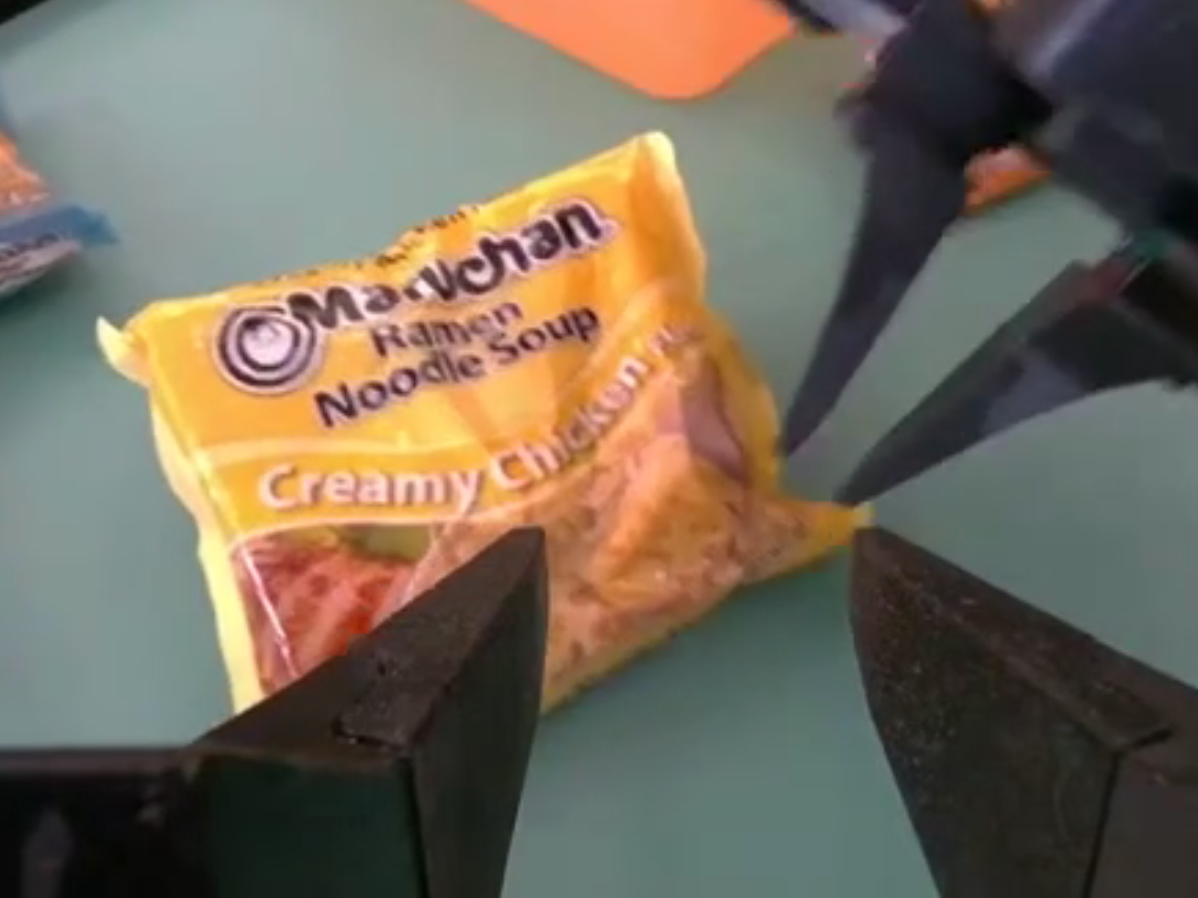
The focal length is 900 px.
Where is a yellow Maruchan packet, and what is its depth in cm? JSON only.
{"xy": [466, 387], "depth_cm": 19.1}
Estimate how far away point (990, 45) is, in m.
0.150
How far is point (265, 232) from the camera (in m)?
0.282
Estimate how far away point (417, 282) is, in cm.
20.1
